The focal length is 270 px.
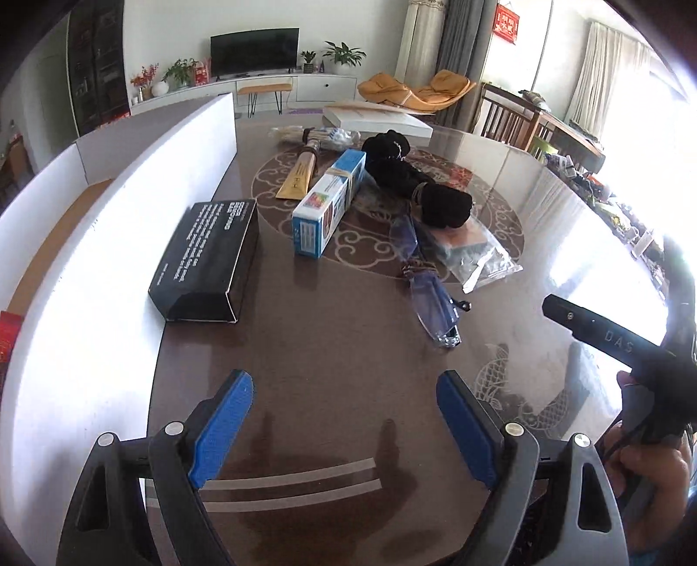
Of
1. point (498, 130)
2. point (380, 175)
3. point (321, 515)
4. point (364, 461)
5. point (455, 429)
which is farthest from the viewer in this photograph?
point (498, 130)

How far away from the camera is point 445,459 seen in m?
0.133

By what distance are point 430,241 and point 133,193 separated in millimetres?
231

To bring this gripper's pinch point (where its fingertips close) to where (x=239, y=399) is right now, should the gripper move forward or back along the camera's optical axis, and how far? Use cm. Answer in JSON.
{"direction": "back", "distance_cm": 3.2}

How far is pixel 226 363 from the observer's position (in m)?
0.157

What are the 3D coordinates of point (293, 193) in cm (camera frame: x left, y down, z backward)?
(5.1, -11.7, -26.8)

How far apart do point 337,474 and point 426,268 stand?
0.162 m

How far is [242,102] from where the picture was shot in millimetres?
1936

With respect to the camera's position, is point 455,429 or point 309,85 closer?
point 455,429

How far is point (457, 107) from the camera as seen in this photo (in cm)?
191.5

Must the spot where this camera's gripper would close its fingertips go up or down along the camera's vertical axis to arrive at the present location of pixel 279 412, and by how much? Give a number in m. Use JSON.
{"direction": "down", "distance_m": 0.029}

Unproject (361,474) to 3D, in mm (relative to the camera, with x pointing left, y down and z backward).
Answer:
(-11, 95, -126)

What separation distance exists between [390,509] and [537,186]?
0.641 meters

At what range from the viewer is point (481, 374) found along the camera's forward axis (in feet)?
0.555

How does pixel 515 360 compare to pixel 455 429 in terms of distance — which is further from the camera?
pixel 515 360

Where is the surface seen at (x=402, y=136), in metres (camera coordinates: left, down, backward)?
(-0.094, -0.254, -0.345)

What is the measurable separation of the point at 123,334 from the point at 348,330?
0.142 meters

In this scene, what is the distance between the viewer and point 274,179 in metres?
0.293

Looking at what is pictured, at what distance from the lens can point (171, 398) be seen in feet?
0.450

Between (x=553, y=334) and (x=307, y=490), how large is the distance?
0.804ft

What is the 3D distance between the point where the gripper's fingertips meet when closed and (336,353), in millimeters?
40

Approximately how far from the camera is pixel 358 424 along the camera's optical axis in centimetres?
14.4

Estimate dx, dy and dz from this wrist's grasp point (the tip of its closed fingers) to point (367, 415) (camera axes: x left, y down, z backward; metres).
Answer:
(-0.016, 0.031, -0.018)

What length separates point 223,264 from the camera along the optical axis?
0.159 meters

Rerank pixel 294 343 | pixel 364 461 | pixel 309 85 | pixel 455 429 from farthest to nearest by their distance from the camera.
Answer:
pixel 309 85 → pixel 294 343 → pixel 364 461 → pixel 455 429

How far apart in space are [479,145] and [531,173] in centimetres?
15.2

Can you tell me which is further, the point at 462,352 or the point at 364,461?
the point at 462,352
